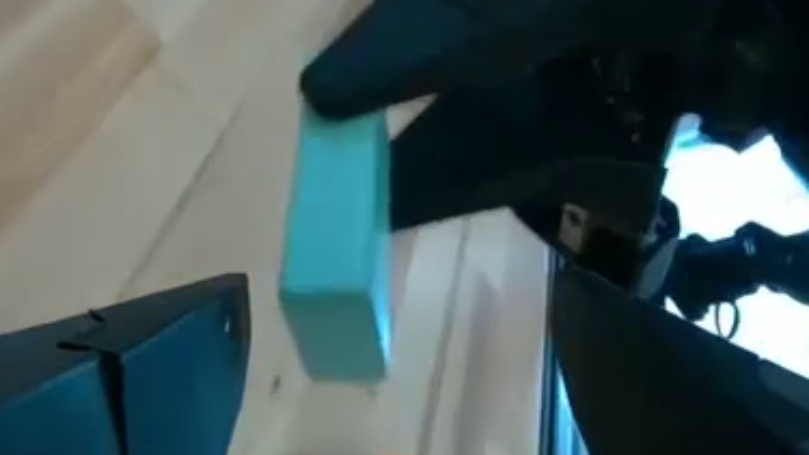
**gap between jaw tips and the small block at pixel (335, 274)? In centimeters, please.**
1.2 cm

